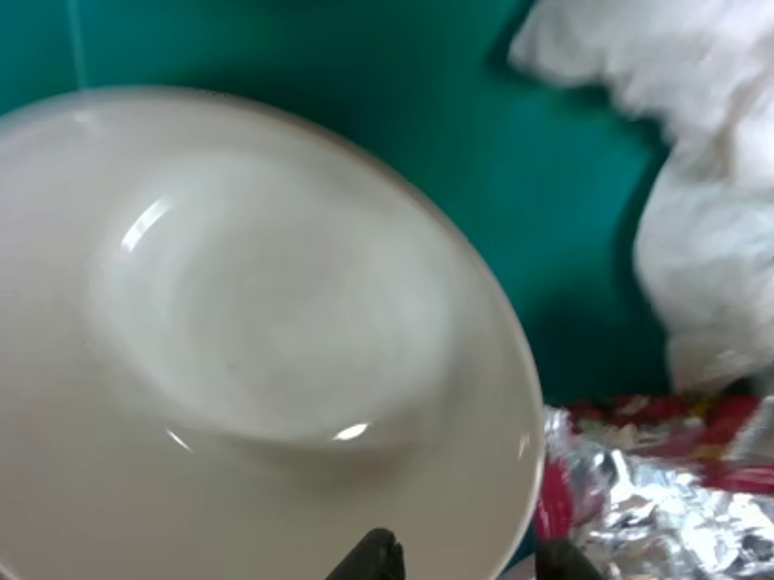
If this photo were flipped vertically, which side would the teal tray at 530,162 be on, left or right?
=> right
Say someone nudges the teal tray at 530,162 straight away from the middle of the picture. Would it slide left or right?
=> right
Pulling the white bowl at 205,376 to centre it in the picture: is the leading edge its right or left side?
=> right
